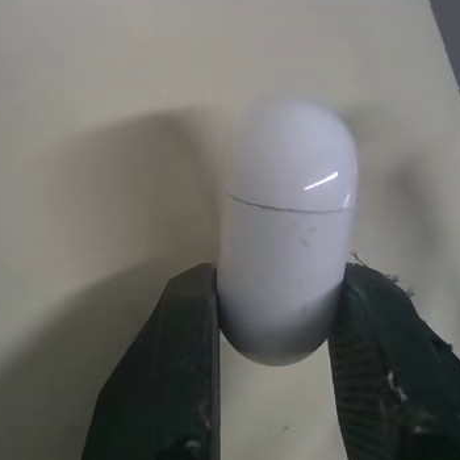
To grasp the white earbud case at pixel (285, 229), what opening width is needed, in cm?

approx. 2.1 centimeters

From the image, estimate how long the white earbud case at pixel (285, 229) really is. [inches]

approx. 1.7 inches

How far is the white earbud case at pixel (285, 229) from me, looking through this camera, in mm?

approx. 76 millimeters

